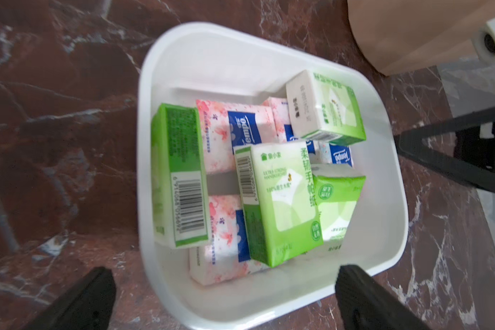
The remaining forward travel before the fingers are even with the packets @ <276, 203> is 0.06 m.
